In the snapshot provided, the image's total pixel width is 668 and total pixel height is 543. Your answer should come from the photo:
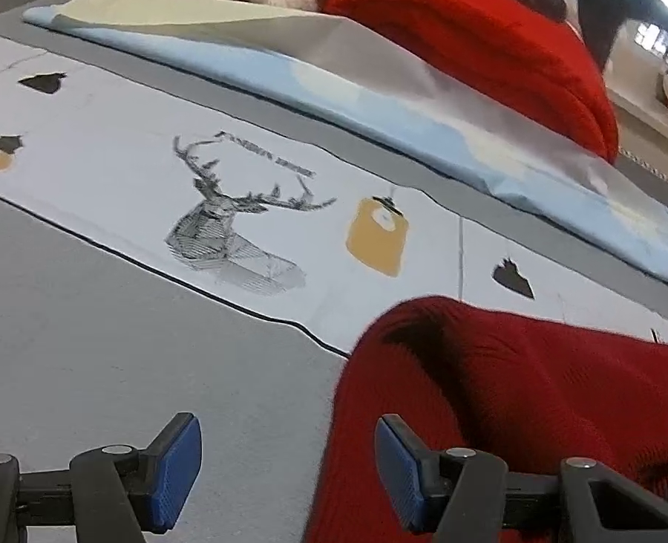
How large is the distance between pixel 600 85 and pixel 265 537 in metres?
0.888

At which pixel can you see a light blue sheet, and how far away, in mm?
(381, 92), 821 mm

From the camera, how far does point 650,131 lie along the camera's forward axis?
1.222 metres

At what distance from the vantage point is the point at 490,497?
0.084 meters

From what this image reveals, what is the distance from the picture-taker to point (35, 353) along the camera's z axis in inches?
12.36

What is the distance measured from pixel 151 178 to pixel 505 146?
1.886 feet

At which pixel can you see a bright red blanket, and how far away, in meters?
[492,17], 0.756 meters

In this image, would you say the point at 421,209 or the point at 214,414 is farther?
the point at 421,209

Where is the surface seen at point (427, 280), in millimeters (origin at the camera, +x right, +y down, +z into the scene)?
(90, 8, 526)

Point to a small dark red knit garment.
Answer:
[531, 388]

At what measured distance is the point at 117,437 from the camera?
0.294 metres

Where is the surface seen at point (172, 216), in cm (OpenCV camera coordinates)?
(-14.1, -4.9, 46.6)

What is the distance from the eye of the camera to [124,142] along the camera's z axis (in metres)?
0.529

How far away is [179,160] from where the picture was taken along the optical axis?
0.538m

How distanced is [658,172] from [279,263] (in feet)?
4.053

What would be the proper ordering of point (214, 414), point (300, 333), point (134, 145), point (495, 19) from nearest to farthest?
point (214, 414) < point (300, 333) < point (134, 145) < point (495, 19)

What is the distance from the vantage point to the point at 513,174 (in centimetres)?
79.1

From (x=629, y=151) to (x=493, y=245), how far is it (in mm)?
897

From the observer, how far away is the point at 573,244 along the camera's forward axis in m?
0.730

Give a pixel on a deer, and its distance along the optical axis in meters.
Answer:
[232,234], 0.476 meters

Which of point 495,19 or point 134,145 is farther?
point 495,19
